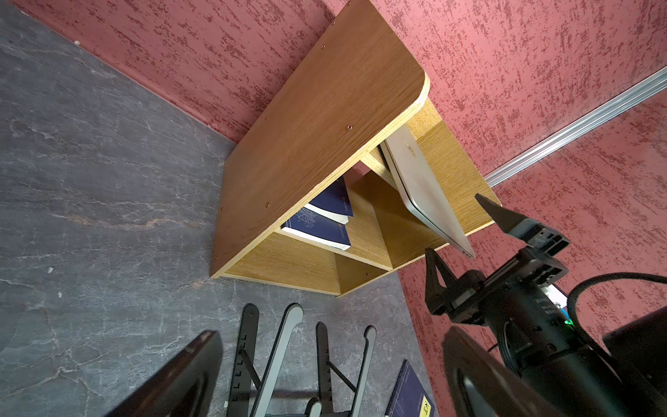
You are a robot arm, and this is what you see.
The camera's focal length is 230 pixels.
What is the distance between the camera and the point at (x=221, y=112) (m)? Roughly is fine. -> about 0.56 meters
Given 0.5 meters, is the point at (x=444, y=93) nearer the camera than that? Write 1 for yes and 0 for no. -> 0
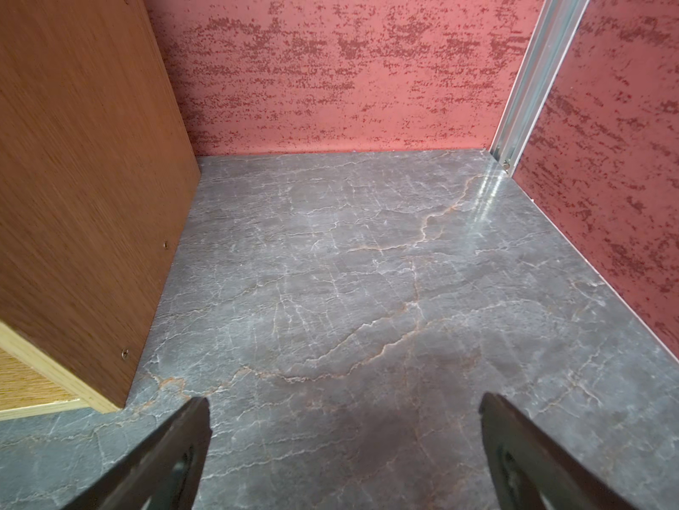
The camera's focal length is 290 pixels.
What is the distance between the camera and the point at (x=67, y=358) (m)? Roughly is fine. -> about 0.14 meters
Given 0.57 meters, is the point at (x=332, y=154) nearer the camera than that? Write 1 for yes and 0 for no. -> 1
